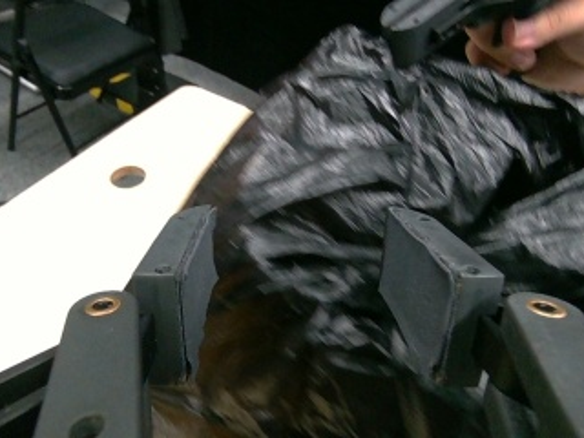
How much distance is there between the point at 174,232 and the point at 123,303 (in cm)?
2.7

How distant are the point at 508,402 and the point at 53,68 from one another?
127.3 centimetres

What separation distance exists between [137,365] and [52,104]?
4.074 feet

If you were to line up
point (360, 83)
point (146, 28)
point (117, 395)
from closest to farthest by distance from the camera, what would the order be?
point (117, 395) → point (360, 83) → point (146, 28)

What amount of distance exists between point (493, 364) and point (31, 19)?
5.123ft

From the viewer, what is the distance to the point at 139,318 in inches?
2.62

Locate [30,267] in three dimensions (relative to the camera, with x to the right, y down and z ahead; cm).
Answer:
(-29.2, 5.4, 42.1)

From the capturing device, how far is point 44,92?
3.399 ft

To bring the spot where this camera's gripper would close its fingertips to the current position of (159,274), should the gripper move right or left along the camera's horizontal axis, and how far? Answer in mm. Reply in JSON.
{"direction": "left", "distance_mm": 27}

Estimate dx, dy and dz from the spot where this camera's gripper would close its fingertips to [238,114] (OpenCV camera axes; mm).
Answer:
(-95, -187, 559)

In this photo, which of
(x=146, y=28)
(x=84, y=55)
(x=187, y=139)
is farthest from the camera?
(x=146, y=28)

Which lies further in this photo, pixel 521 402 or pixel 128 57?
pixel 128 57

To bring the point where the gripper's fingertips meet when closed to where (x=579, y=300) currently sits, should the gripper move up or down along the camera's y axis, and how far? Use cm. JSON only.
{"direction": "down", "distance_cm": 2.7}

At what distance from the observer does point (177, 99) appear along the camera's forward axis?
2.222 ft

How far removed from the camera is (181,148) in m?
0.592

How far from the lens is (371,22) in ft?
4.173

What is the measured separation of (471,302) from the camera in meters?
0.076

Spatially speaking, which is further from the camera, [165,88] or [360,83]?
[165,88]

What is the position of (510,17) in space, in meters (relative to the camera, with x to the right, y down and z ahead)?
(0.111, -0.104, 0.209)

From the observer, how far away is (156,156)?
57.3 cm

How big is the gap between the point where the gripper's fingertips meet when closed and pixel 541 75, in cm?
24.2

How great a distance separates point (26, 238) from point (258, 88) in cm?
136.8

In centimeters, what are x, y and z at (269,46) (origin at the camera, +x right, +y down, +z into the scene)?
(-9.1, -66.7, 152.6)

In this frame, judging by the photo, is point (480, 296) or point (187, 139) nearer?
point (480, 296)

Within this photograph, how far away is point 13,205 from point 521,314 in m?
0.564

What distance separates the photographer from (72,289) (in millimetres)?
413

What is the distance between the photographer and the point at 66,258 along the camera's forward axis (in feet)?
1.433
